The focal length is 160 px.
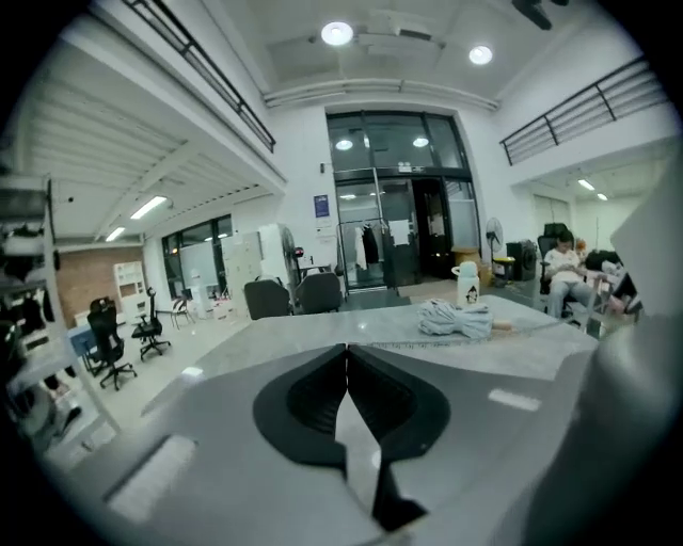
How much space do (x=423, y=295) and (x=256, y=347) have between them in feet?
9.63

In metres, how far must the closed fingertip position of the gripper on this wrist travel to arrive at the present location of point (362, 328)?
0.47

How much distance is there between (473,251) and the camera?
112.61 inches

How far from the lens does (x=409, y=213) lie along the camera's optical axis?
11.163 feet

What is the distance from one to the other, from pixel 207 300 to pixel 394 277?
4.62 m

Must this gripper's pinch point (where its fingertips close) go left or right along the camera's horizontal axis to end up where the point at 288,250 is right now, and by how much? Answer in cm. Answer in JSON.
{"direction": "left", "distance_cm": 85.3}

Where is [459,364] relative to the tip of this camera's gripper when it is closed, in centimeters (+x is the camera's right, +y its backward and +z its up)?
(25.8, -18.1, -16.8)

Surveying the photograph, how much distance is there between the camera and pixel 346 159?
3.27 m

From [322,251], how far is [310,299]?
1.88 metres

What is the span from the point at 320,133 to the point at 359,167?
117.6cm

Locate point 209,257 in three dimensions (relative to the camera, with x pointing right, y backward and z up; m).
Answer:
(-3.491, -3.459, 0.289)

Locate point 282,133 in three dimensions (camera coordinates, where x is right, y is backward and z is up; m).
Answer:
(-1.403, -2.880, 3.076)

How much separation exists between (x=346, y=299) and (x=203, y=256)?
3879 mm

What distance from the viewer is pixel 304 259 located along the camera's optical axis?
3.21 m

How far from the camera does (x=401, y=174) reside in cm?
319.6

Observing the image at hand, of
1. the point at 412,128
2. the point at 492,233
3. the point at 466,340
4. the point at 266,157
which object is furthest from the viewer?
the point at 412,128

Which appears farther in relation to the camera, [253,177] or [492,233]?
[492,233]

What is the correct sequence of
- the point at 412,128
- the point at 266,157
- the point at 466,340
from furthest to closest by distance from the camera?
the point at 412,128
the point at 266,157
the point at 466,340

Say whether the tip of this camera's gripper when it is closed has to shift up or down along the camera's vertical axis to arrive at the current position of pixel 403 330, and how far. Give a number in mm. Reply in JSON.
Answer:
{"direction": "down", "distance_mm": 151}

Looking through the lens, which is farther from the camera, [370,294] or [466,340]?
[370,294]

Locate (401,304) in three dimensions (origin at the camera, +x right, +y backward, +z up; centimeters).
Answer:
(96.2, -255.3, -59.8)

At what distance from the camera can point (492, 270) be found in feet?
9.09

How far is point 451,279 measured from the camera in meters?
3.40

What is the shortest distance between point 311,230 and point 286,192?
3.251 ft

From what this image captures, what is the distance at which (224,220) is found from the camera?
3458 millimetres

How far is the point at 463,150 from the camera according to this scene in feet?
10.11

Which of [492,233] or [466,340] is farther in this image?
[492,233]
